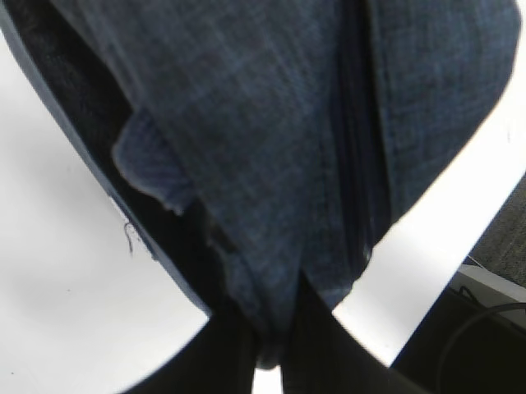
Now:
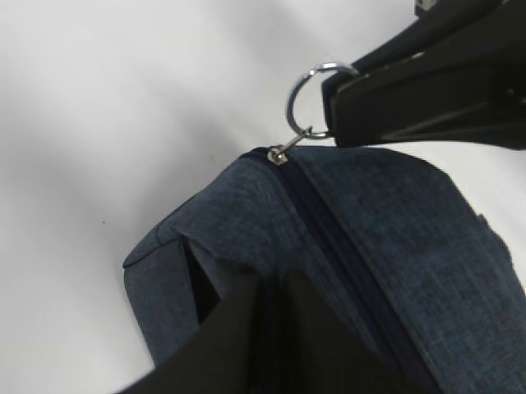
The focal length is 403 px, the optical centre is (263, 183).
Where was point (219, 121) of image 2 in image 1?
out of view
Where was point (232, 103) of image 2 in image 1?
out of view
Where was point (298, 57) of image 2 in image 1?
out of view
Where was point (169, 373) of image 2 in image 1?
on the gripper
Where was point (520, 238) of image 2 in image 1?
out of view
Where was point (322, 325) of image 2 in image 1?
on the gripper
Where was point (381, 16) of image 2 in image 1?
out of view
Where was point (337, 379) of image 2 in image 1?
on the gripper
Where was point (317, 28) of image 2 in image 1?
out of view
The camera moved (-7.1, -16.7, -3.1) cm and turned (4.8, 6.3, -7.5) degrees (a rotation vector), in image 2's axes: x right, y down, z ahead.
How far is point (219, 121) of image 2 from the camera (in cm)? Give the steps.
Match in image 1: out of view, so can't triangulate
Estimated depth ≈ 31.6 cm
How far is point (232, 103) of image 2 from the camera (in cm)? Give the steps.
Match in image 1: out of view, so can't triangulate
Estimated depth ≈ 32.2 cm
